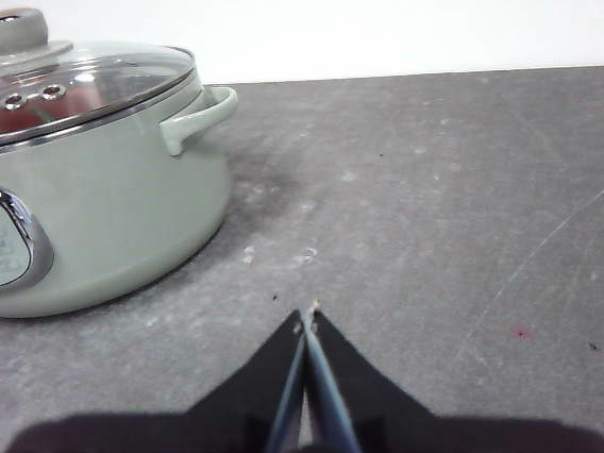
Operator: Estimate how far from the lens the point at column 294, row 430 is. Report lengths in millimeters.
Robot: 107mm
Operator: Estimate how far from the lens the point at column 480, row 302 is. Report lengths in millimeters.
Robot: 305mm
Operator: Estimate how far from the lens the point at column 385, row 318 is. Report lengths in millimeters.
Robot: 305mm
Operator: Estimate how far from the lens the point at column 590, row 73 is. Report lengths in millimeters.
Robot: 627mm
Operator: Estimate how far from the lens the point at column 274, row 274 is. Report lengths in millimeters.
Robot: 363mm
Operator: Estimate how far from the lens the point at column 451, row 237 is. Report lengths in millimeters.
Robot: 369mm
Operator: Quick one: depth of the point at column 255, row 149 (millimeters)?
Robot: 580mm
Operator: How long would a straight line from the point at column 294, row 430 to the point at column 274, row 274 be (millimeters)?
Robot: 256mm
